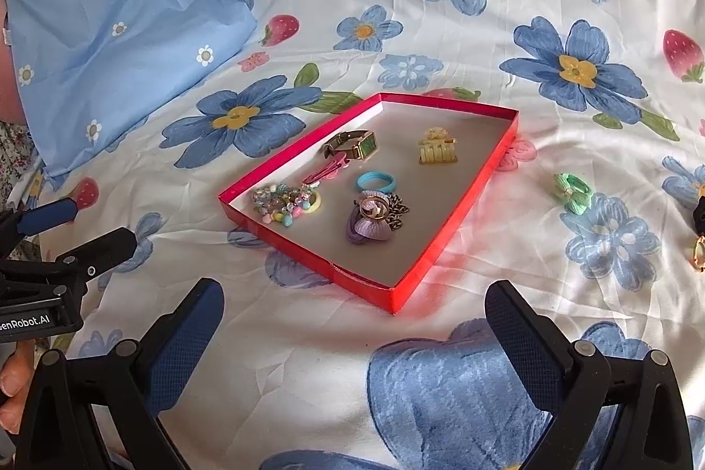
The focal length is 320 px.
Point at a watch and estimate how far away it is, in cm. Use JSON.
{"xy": [361, 142], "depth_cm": 35.1}
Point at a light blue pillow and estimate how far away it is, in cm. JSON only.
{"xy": [130, 22], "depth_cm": 61.1}
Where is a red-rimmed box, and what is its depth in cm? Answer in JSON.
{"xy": [381, 272], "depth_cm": 22.3}
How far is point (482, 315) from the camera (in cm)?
17.7
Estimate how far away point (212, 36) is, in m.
0.648
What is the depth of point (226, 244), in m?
0.276
